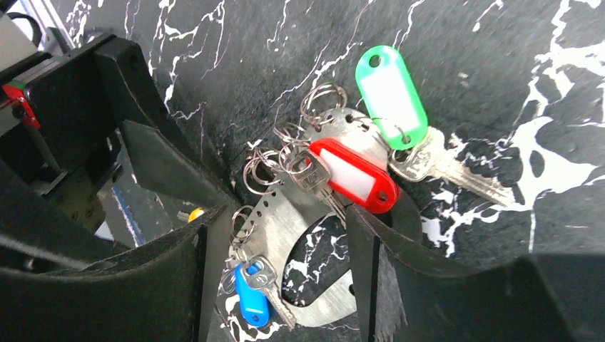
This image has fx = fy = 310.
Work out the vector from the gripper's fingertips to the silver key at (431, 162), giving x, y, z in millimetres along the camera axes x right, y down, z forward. [64, -23, -16]
